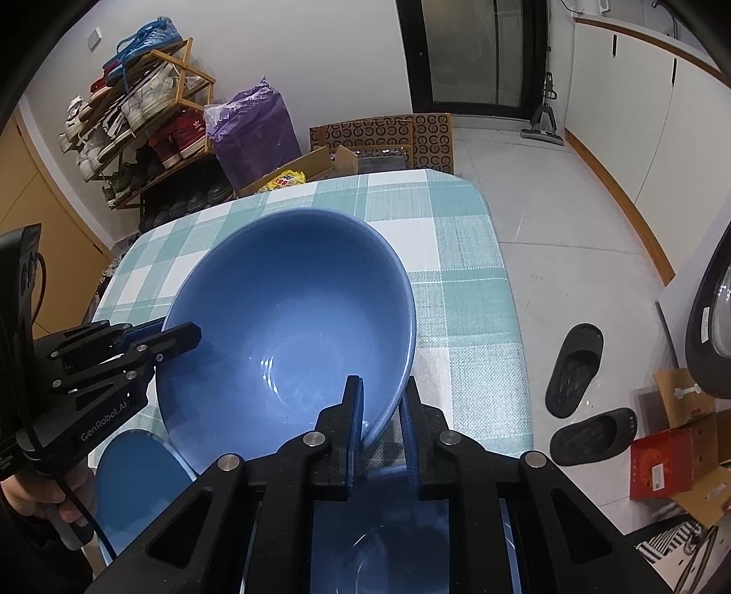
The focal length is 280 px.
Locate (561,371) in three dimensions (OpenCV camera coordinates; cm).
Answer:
(46.1, 13.7, 58.9)

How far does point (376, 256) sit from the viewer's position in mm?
160

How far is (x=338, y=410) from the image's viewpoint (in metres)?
0.095

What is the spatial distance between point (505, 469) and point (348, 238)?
15.4cm

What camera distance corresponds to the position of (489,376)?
0.652 ft

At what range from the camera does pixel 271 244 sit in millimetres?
194

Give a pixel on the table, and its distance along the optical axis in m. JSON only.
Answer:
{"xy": [471, 293], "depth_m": 0.238}

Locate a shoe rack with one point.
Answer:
[181,79]

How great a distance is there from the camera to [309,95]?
0.720 meters

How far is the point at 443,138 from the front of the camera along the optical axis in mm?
804

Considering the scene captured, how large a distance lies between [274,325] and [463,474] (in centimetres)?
19.0

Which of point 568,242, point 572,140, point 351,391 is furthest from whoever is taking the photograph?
point 572,140

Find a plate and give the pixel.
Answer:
(137,480)

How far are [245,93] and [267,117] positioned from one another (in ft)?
0.531

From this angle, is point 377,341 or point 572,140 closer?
point 377,341

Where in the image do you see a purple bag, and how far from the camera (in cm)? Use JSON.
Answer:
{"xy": [251, 128], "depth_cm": 58.6}

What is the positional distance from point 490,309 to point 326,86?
0.934 metres

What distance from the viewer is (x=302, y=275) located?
208 mm

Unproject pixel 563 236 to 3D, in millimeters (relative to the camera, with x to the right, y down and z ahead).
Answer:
(662, -286, 817)

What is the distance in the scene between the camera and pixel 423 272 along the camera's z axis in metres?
0.257

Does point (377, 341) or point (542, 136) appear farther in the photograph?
point (542, 136)
